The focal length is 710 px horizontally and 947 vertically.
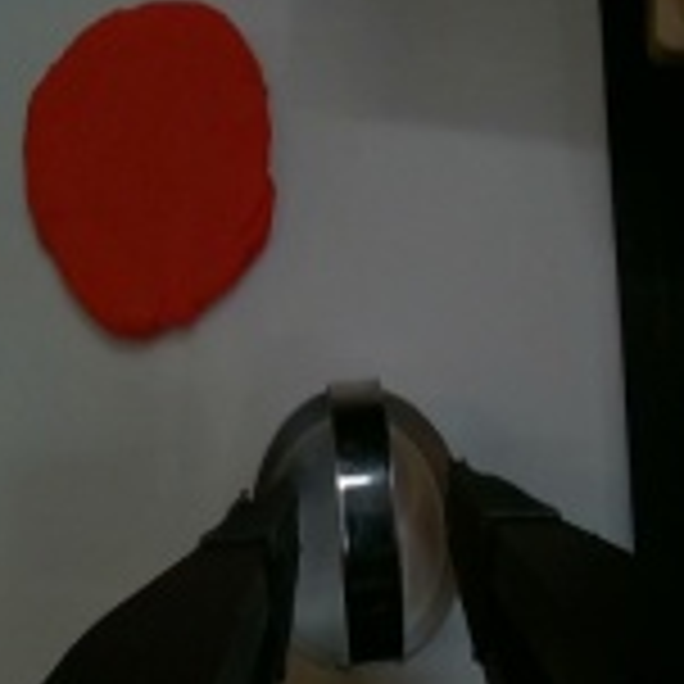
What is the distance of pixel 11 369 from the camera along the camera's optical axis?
0.21 meters

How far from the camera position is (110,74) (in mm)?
217

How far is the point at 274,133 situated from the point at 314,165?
0.048 feet

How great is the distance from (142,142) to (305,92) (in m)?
0.05

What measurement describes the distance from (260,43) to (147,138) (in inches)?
1.71

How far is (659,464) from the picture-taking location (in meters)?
0.20

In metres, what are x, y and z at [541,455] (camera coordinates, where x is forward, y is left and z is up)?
(0.205, -0.058, -0.025)

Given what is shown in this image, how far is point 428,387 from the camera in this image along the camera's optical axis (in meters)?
0.21

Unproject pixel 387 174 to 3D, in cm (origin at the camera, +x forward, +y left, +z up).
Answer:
(22.0, -1.4, 3.8)

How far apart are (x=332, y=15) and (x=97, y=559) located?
0.14 m

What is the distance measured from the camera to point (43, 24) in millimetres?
230

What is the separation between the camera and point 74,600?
196 millimetres

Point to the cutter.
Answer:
[360, 523]

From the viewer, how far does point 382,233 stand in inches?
8.52

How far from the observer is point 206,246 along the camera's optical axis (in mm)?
207
